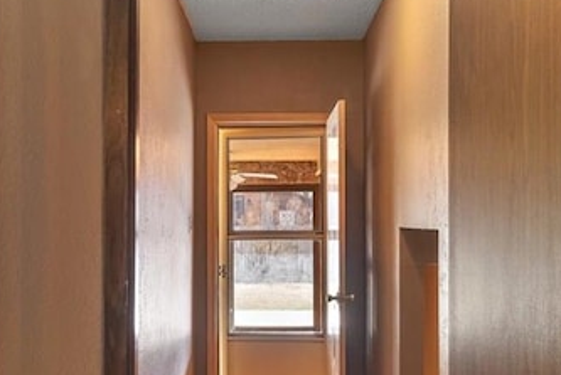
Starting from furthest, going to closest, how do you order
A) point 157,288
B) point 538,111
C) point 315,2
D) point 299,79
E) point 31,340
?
point 299,79
point 315,2
point 157,288
point 31,340
point 538,111

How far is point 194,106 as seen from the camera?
3912 millimetres

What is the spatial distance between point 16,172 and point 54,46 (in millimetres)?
298

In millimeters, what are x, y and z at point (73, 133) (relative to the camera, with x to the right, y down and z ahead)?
(-466, -121, 1261)

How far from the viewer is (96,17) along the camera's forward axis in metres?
1.27

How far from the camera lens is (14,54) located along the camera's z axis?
126 cm

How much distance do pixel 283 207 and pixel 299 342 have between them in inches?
41.2

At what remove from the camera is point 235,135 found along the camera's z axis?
4496 mm

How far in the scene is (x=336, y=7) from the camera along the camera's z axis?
3356mm

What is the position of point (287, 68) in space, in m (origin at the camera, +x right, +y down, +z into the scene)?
(0.04, -0.84, 3.99)

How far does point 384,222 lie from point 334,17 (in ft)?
4.36

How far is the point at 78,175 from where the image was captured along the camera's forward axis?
1257 millimetres

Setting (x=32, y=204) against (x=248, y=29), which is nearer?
(x=32, y=204)

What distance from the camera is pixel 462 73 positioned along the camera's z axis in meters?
1.37

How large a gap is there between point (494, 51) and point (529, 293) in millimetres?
496

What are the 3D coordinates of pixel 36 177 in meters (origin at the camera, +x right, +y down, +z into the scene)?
(-0.55, -0.02, 1.26)

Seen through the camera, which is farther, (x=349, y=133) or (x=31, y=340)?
(x=349, y=133)

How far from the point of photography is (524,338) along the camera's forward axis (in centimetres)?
105

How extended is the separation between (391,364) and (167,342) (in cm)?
111

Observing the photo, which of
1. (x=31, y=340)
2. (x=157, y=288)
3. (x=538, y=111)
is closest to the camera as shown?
(x=538, y=111)

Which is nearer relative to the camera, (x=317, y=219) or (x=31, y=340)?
(x=31, y=340)

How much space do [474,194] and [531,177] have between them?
25cm

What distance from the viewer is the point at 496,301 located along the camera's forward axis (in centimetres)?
117
